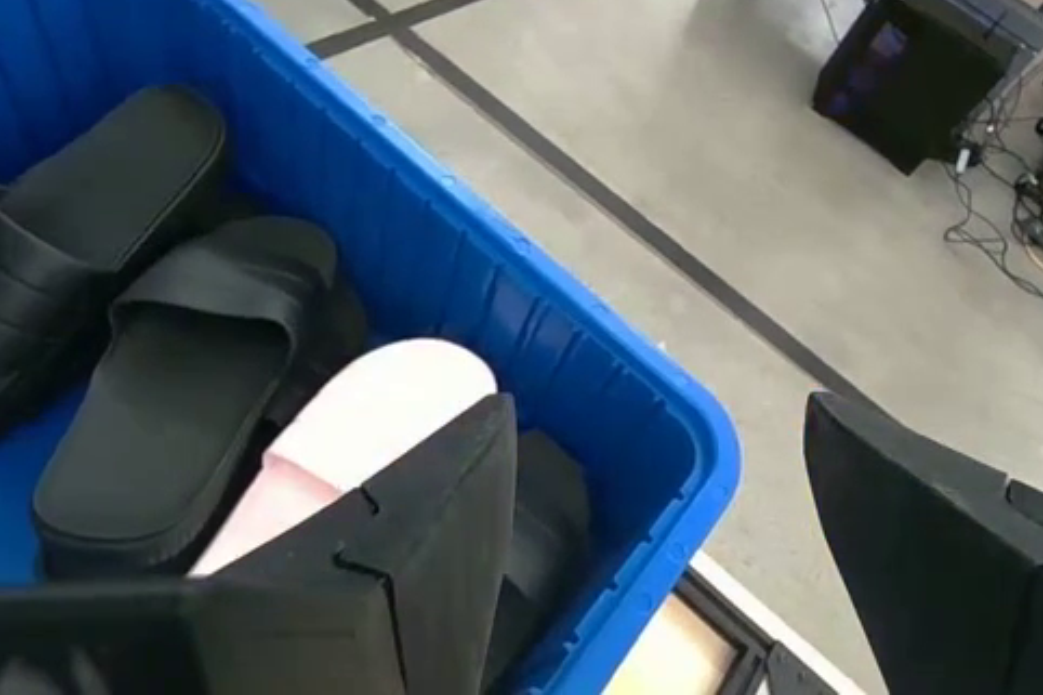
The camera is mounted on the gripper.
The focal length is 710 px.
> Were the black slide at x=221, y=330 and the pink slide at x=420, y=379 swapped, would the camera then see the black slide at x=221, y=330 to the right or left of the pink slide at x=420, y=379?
Right.
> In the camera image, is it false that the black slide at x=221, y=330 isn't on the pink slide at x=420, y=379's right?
No.
